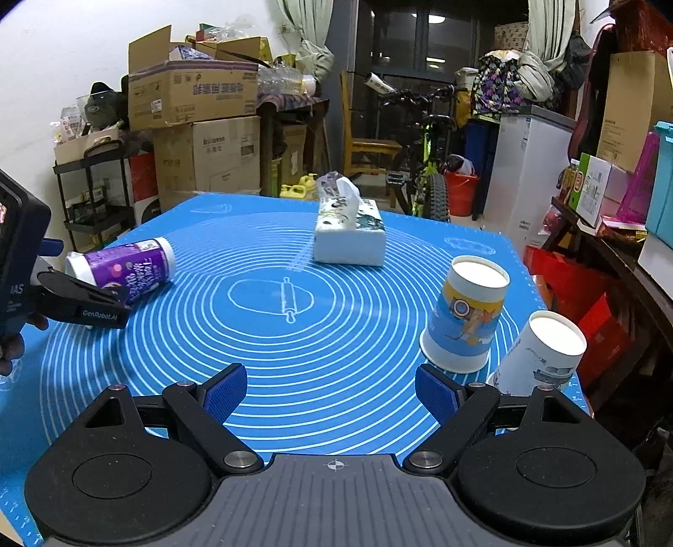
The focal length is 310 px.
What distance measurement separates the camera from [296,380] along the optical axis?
240mm

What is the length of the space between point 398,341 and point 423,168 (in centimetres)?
95.8

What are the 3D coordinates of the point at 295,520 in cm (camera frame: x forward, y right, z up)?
(4.1, -0.6, -3.6)

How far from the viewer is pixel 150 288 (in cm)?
30.8

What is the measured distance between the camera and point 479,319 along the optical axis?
0.226 meters

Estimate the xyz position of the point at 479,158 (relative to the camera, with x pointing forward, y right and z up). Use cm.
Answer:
(185.9, 99.4, 95.0)

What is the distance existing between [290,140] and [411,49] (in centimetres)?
194.7

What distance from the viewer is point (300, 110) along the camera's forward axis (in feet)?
4.644

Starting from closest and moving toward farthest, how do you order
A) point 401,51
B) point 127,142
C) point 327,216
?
point 327,216 < point 127,142 < point 401,51

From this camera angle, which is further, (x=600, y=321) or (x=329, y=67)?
(x=329, y=67)

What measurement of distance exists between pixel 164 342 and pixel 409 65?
317.3 cm

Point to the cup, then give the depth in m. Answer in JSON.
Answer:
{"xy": [126, 264], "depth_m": 0.270}

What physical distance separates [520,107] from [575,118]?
641 mm

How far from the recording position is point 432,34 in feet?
6.909

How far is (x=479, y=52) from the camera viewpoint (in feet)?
6.716

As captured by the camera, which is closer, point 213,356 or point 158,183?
point 213,356

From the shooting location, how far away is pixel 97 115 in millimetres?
767

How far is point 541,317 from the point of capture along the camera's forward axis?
0.194 m

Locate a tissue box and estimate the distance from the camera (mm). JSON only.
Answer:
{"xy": [349, 235], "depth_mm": 375}
